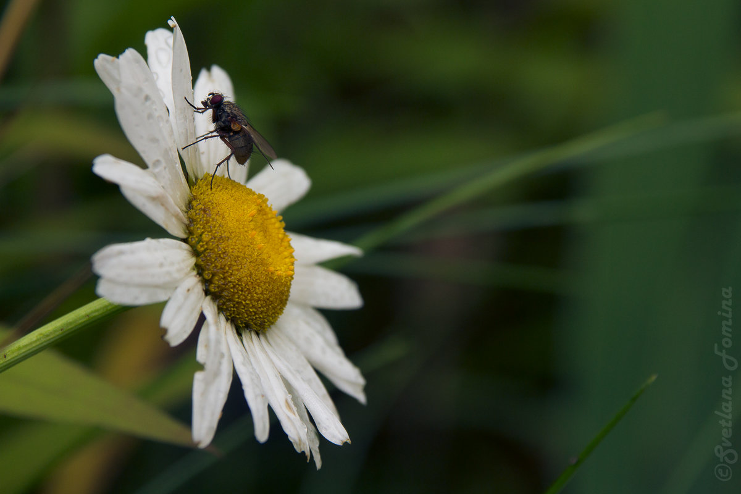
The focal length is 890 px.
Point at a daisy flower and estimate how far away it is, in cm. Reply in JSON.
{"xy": [222, 255], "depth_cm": 8.5}
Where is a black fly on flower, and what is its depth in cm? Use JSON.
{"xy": [232, 130], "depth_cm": 9.5}
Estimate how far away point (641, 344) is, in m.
0.130
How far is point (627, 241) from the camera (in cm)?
13.9
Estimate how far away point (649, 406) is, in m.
0.132
